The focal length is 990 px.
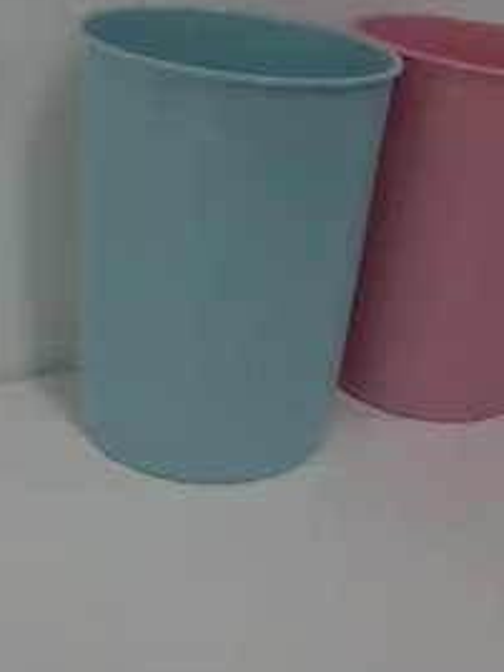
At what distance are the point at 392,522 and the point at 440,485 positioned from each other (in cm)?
4.9

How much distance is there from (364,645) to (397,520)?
0.10m

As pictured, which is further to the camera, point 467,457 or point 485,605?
point 467,457

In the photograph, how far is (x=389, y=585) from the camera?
45.9 centimetres

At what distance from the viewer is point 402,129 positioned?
0.54m

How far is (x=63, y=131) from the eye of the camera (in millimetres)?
555

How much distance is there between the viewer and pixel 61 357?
614 millimetres

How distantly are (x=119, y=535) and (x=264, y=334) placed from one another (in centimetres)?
11.7

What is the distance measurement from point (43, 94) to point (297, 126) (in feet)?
0.56

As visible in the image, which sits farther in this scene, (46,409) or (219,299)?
(46,409)

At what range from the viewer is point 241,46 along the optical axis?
1.853ft

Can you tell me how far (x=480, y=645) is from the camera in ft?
1.40

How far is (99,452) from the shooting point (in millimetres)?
537

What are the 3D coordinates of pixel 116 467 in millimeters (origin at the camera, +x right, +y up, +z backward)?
(-70, -69, -528)

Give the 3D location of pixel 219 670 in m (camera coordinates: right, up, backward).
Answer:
(-0.012, -0.134, -0.402)

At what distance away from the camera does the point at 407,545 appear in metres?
0.49

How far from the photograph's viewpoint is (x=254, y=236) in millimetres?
454

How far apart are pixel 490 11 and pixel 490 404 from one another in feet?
0.94

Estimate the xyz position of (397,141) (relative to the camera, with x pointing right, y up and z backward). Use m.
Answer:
(0.081, 0.109, -0.543)

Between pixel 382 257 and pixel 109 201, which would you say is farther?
pixel 382 257

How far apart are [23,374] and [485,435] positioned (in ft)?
0.92
